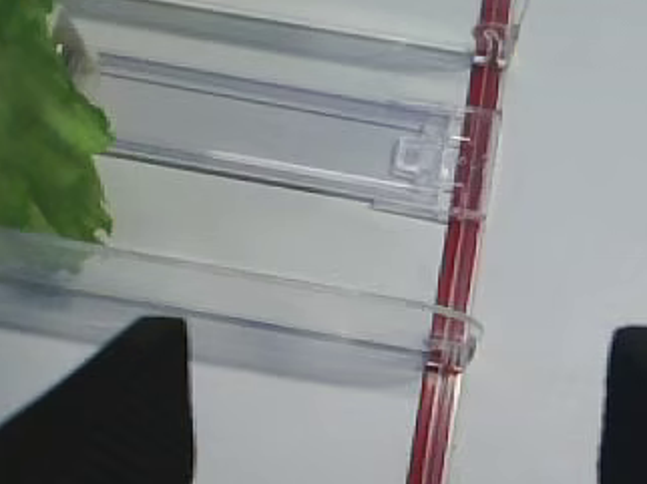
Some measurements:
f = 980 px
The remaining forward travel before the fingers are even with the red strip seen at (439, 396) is 0.144 m.
